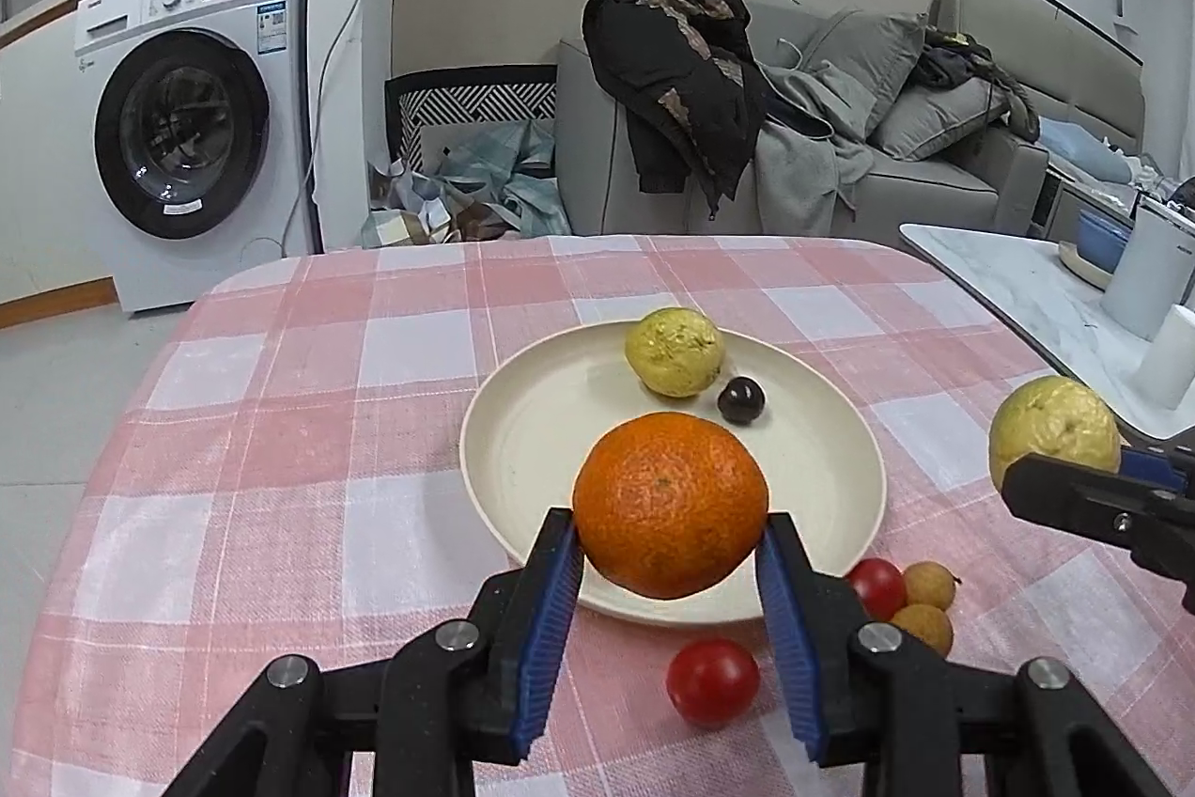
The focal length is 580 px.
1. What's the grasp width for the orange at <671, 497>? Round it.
4 cm.
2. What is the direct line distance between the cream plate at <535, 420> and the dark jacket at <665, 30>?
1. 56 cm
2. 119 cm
2
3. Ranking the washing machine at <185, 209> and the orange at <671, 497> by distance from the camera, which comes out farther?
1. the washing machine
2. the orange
1
